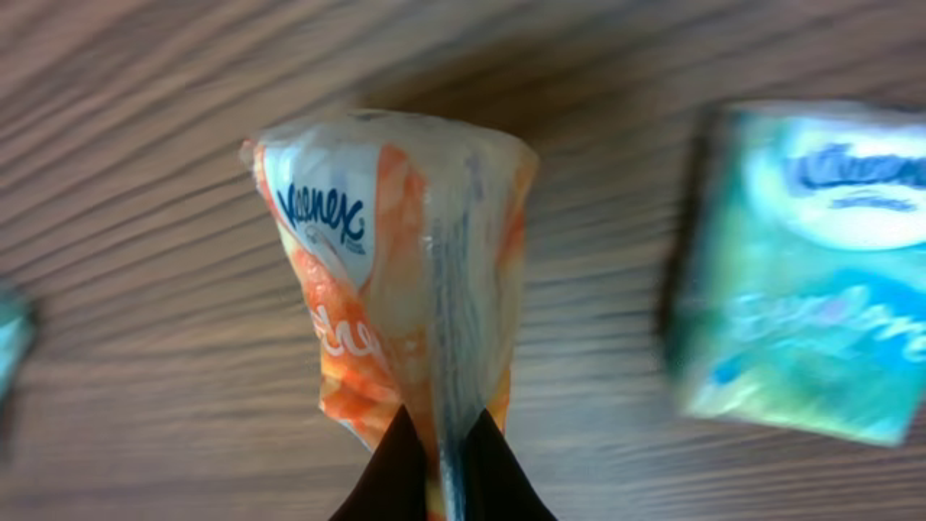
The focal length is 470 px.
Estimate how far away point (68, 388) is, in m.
0.20
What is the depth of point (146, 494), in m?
0.23
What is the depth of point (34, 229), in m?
0.17
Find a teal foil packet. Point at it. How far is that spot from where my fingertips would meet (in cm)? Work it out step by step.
Where the fingertips would meet: pixel (457, 431), depth ~ 9.5 cm
Teal foil packet: pixel (799, 326), depth ~ 11.4 cm
Forward = object depth - fingertip depth = 11.4 - 9.5 = 1.9 cm
Right of the fingertips ~ 8.4 cm
Down from the fingertips ~ -1.8 cm
Distance = sqrt(forward**2 + right**2 + down**2) = sqrt(1.9**2 + 8.4**2 + (-1.8)**2) = 8.8 cm
